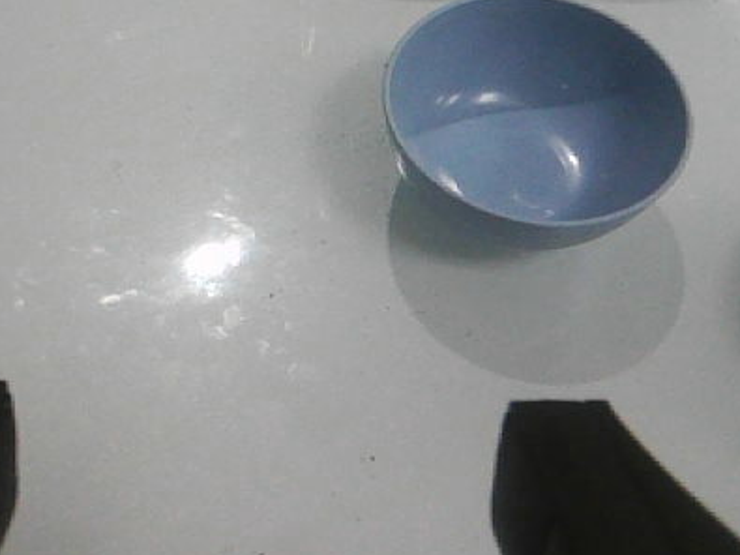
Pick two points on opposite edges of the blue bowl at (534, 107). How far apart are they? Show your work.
Real span: about 13.5 cm
Edges: (408, 32), (661, 193)
Apparent span = sqrt((661 - 408)^2 + (193 - 32)^2) = 300 px
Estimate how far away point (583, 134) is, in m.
0.452
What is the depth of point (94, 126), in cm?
46.8
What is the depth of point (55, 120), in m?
0.469
